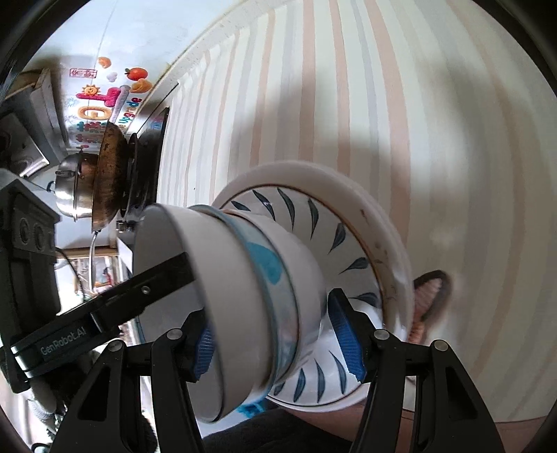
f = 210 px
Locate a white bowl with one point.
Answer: (209,261)
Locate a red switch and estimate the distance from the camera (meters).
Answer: Not visible
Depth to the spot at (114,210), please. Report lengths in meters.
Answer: 0.409
